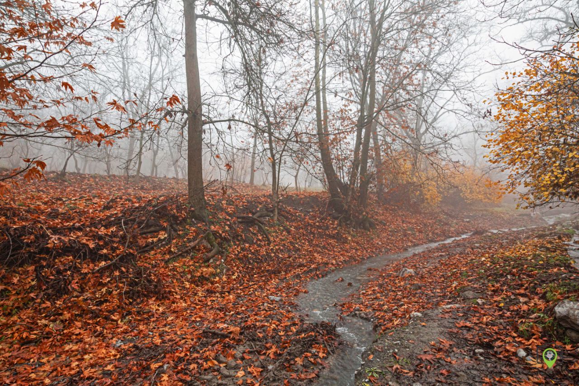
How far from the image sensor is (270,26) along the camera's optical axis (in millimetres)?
7734

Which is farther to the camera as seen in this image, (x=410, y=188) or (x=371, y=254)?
(x=410, y=188)

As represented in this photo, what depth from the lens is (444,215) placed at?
68.1ft

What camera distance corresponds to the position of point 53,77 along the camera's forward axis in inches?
168

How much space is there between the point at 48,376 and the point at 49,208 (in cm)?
465

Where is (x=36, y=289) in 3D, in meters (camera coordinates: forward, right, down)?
(4.67, -4.48, 1.71)

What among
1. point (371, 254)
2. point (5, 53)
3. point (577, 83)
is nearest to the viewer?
point (5, 53)

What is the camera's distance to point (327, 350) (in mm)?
4090

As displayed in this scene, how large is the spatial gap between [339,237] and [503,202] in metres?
32.6

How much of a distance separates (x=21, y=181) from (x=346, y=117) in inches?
577

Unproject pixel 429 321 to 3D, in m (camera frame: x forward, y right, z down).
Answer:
(4.41, 2.35, 2.16)

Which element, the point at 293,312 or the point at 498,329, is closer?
the point at 498,329

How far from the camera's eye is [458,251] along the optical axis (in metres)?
9.39

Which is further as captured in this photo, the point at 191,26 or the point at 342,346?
the point at 191,26

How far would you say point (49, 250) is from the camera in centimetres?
522

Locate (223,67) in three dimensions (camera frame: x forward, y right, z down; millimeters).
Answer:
(8656, -2175, -4127)

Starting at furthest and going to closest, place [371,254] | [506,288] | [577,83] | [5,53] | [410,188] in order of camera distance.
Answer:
[410,188], [371,254], [577,83], [506,288], [5,53]

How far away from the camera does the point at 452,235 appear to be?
1625cm

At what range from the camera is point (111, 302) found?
496cm

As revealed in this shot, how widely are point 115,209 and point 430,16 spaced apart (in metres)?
16.6

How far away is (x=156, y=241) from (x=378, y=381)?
19.3ft

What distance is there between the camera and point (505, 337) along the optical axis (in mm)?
3598

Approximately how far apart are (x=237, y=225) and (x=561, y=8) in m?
19.6
